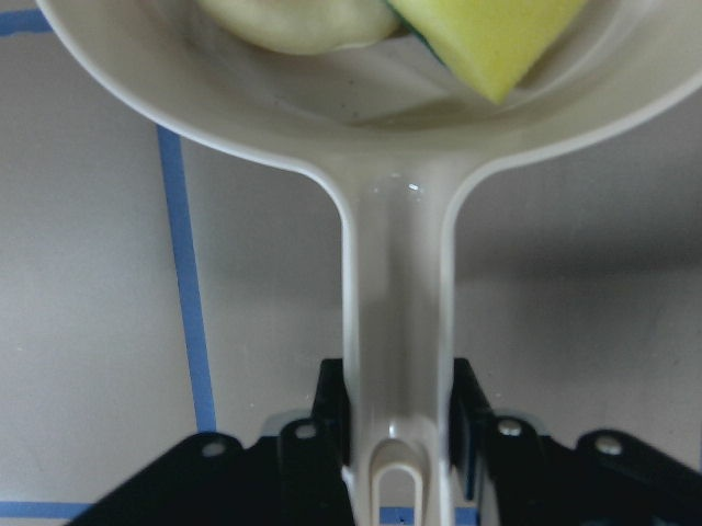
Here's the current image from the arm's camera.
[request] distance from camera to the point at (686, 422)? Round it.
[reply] 9 inches
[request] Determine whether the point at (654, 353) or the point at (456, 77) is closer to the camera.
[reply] the point at (456, 77)
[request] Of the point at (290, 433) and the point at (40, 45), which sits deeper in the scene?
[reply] the point at (40, 45)
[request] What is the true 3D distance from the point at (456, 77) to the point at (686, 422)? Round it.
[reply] 7 inches
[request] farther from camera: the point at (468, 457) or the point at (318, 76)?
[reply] the point at (318, 76)
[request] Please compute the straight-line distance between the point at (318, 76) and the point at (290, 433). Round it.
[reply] 5 inches
